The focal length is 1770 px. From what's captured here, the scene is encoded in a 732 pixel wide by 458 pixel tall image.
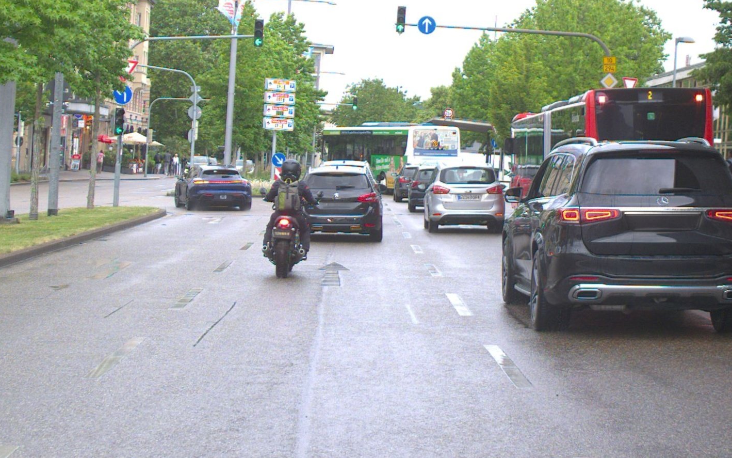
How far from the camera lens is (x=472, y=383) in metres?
12.9

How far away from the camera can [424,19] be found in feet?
182

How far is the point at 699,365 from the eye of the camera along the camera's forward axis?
14329 millimetres

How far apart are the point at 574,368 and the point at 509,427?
10.8ft

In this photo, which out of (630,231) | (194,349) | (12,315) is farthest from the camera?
(12,315)

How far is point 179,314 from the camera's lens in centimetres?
1787

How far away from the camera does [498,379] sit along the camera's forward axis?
13051 mm

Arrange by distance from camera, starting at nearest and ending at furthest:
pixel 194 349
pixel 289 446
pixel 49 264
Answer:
pixel 289 446, pixel 194 349, pixel 49 264

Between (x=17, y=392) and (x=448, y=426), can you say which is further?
(x=17, y=392)

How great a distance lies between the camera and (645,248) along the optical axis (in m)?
15.5

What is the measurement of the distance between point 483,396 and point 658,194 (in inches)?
164

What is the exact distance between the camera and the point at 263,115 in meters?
78.8

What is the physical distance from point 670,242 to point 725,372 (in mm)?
1764

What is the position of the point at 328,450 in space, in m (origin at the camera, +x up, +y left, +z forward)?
(-1.19, 0.20, 9.61)

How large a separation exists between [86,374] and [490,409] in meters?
3.19

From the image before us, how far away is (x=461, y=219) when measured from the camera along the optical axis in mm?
38528

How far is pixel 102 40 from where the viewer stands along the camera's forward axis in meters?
38.1

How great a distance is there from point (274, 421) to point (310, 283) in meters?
12.5

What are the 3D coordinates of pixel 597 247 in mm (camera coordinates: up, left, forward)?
(-162, -2016, 15499)

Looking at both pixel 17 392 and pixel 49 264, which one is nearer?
pixel 17 392

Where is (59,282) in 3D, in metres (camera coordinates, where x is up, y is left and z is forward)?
(-0.66, 3.82, 21.93)

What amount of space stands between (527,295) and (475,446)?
9.53 metres

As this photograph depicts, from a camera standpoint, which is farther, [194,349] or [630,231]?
[630,231]
